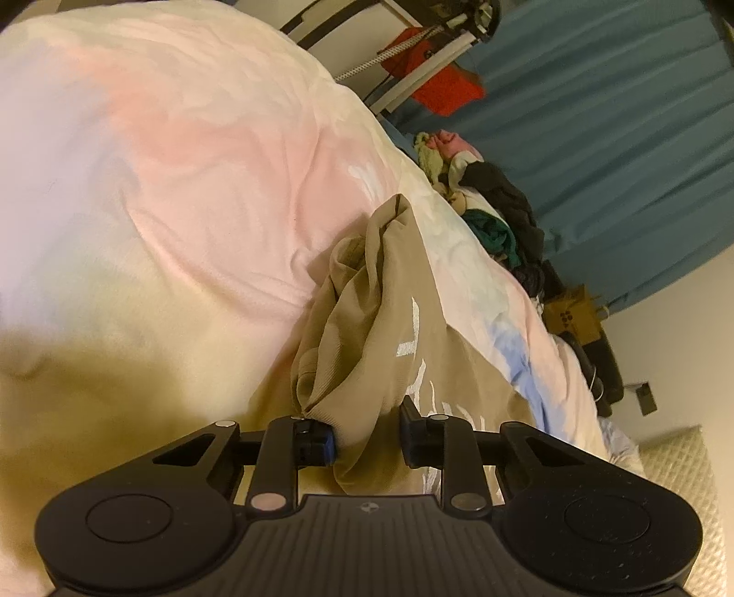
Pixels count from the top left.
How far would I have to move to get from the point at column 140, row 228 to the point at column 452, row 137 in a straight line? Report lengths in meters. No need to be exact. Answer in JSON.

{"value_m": 1.28}

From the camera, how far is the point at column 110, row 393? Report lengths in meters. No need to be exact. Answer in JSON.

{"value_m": 0.10}

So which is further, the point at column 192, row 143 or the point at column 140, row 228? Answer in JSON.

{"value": "point at column 192, row 143"}

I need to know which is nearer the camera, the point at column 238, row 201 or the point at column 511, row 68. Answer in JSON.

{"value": "point at column 238, row 201"}

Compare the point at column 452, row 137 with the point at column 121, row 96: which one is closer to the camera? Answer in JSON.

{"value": "point at column 121, row 96"}

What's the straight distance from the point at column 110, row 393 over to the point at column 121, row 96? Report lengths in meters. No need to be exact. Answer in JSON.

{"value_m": 0.19}

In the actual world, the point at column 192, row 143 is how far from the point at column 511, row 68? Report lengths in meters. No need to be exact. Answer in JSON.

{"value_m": 1.45}

